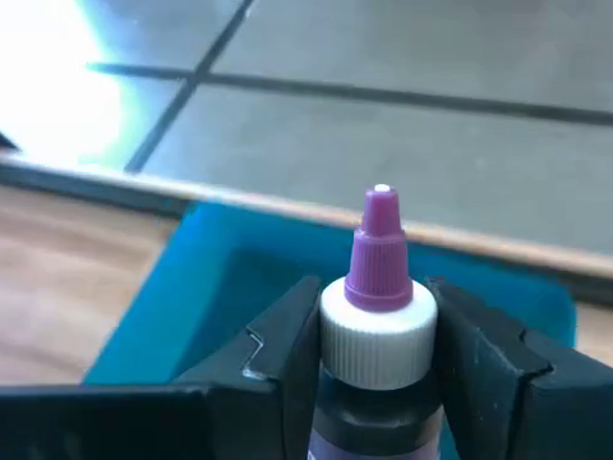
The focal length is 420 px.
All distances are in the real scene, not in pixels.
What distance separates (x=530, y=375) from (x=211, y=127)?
69.14 inches

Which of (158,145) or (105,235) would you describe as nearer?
(105,235)

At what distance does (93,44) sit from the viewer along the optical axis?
2.225 metres

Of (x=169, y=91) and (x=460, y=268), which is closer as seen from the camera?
(x=460, y=268)

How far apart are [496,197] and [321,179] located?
0.585m

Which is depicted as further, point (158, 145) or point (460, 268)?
point (158, 145)

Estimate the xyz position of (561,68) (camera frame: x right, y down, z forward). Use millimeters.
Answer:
(994, -631, 1531)

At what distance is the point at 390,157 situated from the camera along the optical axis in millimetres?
1454

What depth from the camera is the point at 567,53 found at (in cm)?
157.3

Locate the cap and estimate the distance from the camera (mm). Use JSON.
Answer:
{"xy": [374, 335], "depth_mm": 81}

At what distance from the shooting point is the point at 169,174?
160.9cm

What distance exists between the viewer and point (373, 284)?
0.085 meters

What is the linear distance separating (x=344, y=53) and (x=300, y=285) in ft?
6.236

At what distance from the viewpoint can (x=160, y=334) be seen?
11.83 inches

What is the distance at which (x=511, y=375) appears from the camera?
6.0cm

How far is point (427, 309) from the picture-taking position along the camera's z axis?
0.086 meters

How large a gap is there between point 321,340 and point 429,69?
1786mm

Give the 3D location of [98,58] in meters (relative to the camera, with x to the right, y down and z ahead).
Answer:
(-1.023, -0.852, 2.148)
